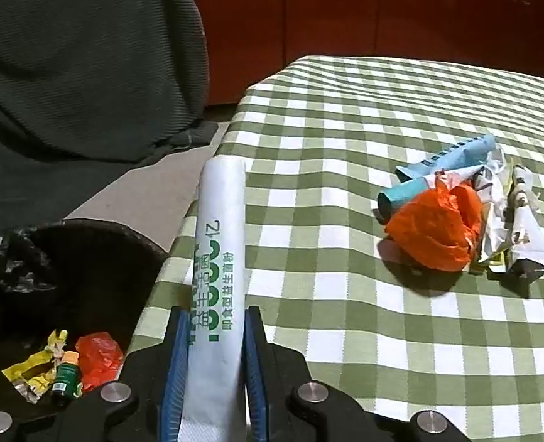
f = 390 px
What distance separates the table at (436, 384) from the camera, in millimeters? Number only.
136
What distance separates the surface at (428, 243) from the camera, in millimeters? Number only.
160
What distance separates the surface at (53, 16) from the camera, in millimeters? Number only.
904
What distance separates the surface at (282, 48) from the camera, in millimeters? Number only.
1196
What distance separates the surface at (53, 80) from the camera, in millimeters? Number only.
1020
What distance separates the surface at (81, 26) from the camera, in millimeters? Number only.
953
